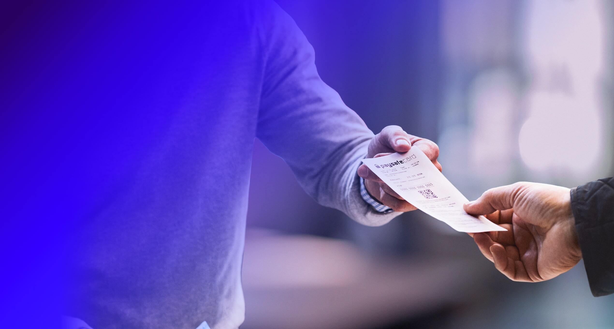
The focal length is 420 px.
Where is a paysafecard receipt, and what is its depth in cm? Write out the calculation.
Pixel: (427, 189)
Edge pixels: (365, 159), (506, 230)
Size in pixels = sqrt((506 - 365)^2 + (230 - 159)^2) = 158 px
Real size ≈ 16.5 cm
Depth = focal length * real size / size in pixels = 420 * 16.5 / 158 = 43.9 cm
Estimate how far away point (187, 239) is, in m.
0.48
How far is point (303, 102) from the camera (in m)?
0.58
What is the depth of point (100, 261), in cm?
43.0
